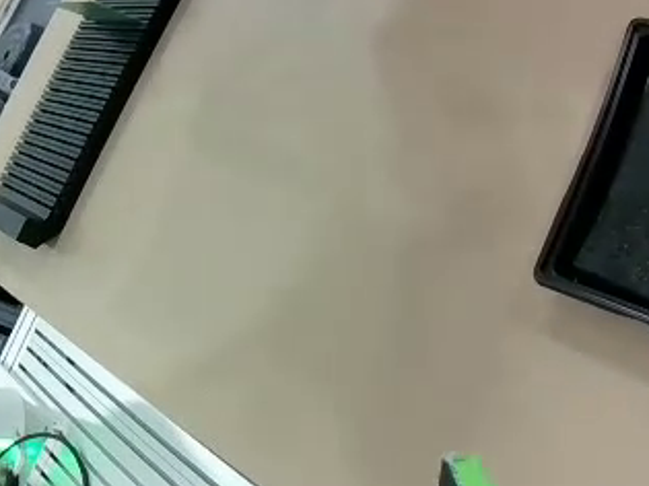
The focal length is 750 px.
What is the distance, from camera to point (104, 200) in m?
0.787

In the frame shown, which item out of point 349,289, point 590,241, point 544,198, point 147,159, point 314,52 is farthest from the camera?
point 147,159

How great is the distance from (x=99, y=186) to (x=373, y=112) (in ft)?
1.177

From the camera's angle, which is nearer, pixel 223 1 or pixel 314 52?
pixel 314 52

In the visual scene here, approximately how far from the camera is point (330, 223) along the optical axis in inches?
22.98

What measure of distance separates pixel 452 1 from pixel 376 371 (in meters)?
0.308

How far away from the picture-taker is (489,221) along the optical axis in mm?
500

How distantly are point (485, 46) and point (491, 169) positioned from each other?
108mm

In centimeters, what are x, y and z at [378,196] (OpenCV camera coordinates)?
(4.1, -3.5, 56.4)

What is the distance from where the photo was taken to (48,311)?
2.535 ft

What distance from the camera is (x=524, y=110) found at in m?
0.514

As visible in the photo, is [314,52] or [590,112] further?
[314,52]

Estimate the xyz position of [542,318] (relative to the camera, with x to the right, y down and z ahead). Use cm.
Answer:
(13.7, 4.5, 45.0)

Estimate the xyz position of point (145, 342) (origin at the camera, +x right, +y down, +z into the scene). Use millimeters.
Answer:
(-163, 92, 661)

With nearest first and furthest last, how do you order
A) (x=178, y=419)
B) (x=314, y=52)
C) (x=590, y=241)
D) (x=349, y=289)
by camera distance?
1. (x=590, y=241)
2. (x=349, y=289)
3. (x=178, y=419)
4. (x=314, y=52)

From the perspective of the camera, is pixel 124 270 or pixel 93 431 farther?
pixel 93 431

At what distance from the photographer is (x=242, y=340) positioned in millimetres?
591

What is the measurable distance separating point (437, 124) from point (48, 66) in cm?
66.7

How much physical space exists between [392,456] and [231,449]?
143mm

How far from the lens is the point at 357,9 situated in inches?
25.87

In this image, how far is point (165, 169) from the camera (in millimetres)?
737

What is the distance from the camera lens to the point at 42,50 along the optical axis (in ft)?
3.403

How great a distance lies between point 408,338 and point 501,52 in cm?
22.5
